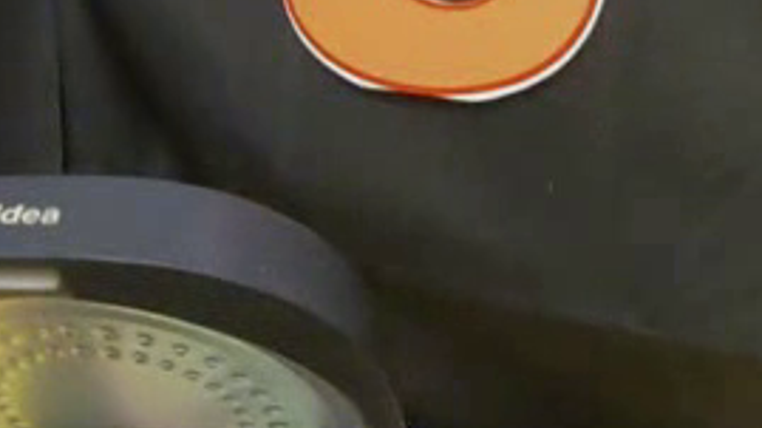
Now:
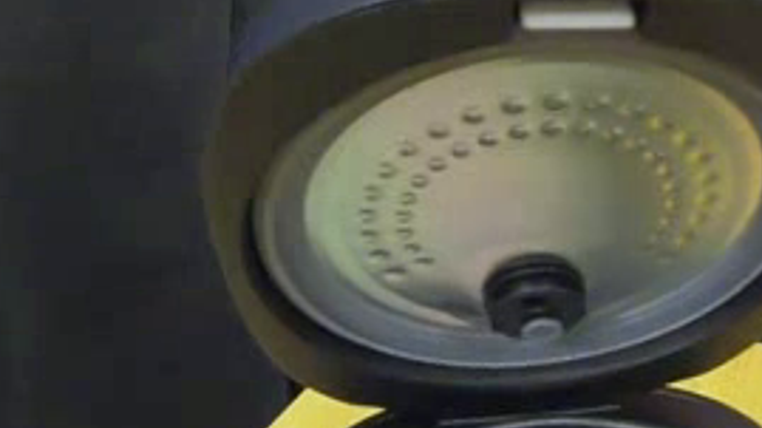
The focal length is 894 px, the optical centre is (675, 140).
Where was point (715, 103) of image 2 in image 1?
[216, 340]
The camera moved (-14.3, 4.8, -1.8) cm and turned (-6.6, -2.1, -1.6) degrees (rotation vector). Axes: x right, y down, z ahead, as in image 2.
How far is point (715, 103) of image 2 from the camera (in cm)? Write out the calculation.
Match in image 1: (216, 340)
Lens distortion: too large to triangulate
Depth ≈ 26.3 cm
